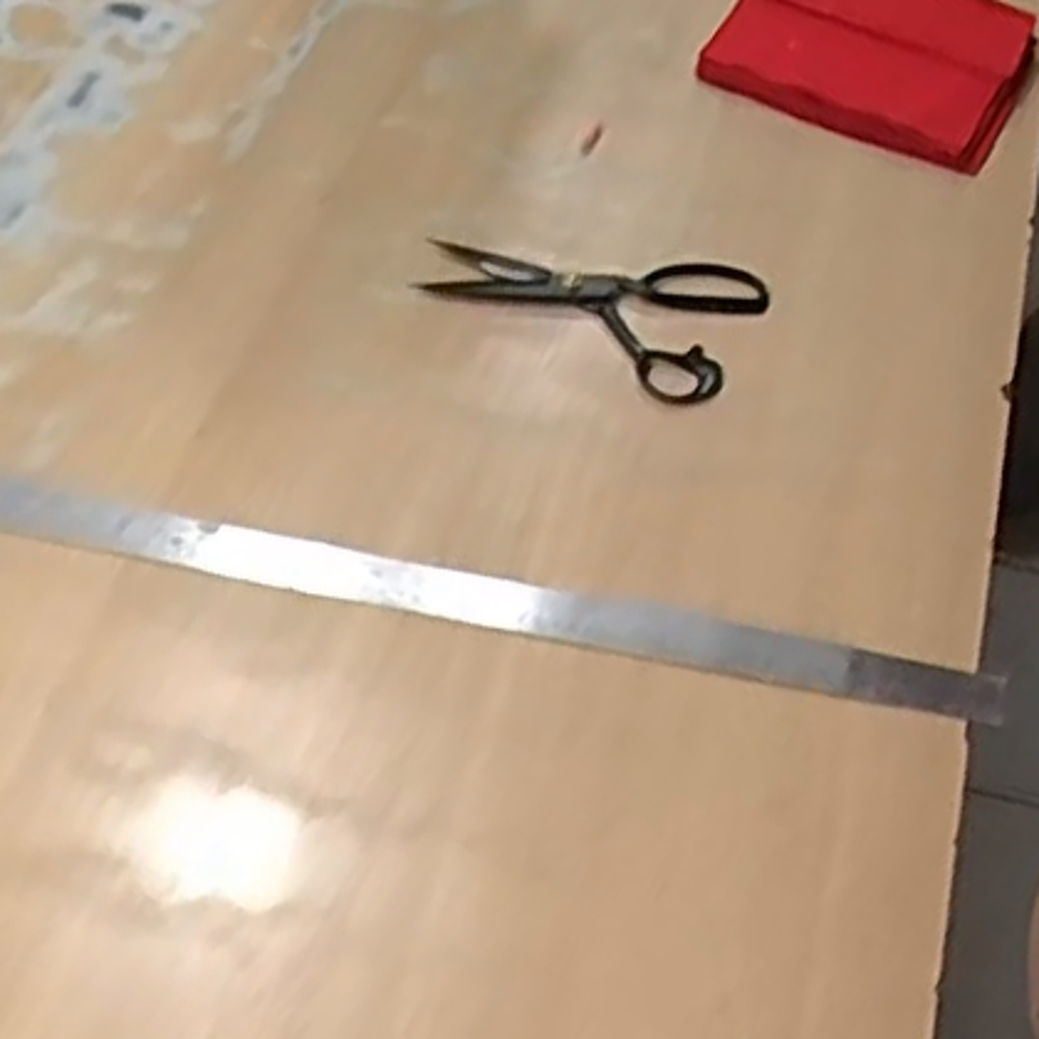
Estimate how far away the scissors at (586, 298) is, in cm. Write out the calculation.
Opposite edges: (417, 284), (766, 314)
Actual span parallel to the image plane ≈ 22.5 cm
Span in pixels = √((766 − 417)² + (314 − 284)²) = 350 px
Focal length ≈ 1450 px
Depth = focal length × actual span ÷ span in pixels = 1450 × 22.5 ÷ 350 = 93.2 cm
